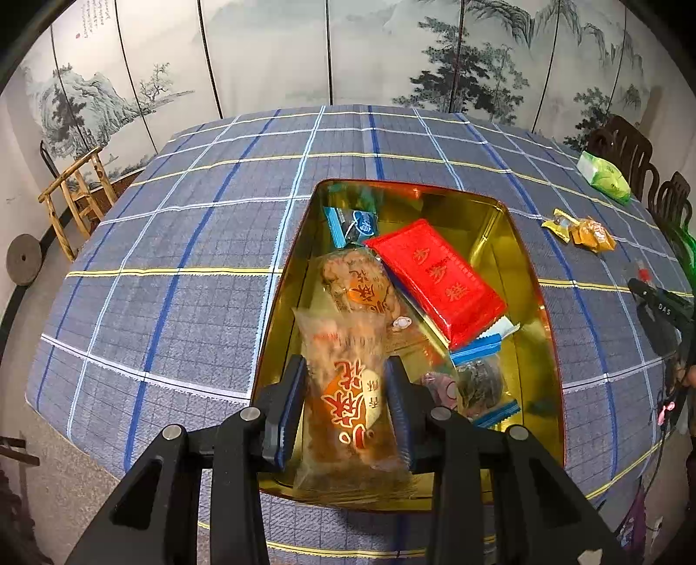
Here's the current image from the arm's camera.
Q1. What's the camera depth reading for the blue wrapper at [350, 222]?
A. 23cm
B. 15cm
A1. A. 23cm

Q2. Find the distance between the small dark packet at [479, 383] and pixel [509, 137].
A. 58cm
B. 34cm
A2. A. 58cm

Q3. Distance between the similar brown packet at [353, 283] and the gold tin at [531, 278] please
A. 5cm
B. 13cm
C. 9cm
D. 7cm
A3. B. 13cm

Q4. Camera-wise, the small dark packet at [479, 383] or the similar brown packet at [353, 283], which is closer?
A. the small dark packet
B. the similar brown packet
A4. A. the small dark packet

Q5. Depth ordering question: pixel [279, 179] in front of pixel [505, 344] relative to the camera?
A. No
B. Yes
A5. A. No

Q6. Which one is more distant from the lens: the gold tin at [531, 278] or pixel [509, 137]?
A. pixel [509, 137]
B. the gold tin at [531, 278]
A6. A. pixel [509, 137]

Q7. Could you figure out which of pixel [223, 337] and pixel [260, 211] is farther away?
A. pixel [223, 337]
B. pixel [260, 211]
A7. B. pixel [260, 211]

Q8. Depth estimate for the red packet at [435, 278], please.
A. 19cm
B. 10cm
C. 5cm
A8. A. 19cm

